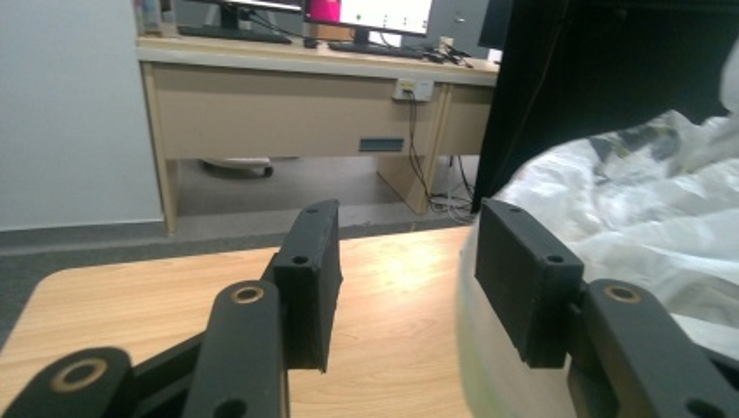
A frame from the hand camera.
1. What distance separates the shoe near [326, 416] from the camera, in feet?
No shoe visible
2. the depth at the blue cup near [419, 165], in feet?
No blue cup visible
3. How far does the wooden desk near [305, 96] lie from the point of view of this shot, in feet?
4.8 feet
